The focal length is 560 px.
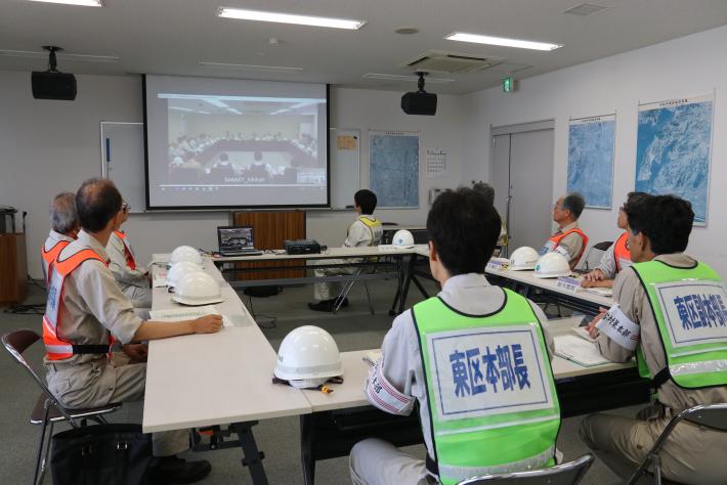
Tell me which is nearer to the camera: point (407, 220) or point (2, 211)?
point (2, 211)

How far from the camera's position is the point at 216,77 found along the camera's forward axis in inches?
281

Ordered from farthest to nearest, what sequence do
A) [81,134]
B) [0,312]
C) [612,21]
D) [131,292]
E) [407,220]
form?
[407,220] > [81,134] > [0,312] > [612,21] > [131,292]

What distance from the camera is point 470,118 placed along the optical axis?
8523 mm

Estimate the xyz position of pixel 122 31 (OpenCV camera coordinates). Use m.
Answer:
(-2.11, -1.85, 4.88)

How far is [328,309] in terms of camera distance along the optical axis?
603 cm

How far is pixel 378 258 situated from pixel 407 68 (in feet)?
7.62

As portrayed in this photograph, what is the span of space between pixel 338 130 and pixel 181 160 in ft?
7.20

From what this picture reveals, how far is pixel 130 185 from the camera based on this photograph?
23.6 ft

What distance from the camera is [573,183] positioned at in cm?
646

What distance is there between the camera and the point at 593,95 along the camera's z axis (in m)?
6.13

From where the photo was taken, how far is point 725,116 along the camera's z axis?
15.6 feet

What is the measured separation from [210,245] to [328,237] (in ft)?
5.43

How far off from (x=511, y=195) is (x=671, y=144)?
2.69m

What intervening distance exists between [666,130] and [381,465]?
16.1ft

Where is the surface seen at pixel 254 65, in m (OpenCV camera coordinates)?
(-1.26, -2.04, 6.44)

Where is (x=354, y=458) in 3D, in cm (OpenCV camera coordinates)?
(-3, 67, 173)

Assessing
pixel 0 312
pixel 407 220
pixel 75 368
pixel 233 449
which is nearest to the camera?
pixel 75 368

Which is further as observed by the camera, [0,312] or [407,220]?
[407,220]

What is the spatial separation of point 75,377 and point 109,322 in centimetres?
28

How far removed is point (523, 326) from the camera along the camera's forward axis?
1.44 m

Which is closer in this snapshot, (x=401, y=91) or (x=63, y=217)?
(x=63, y=217)

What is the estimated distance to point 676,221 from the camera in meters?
2.04
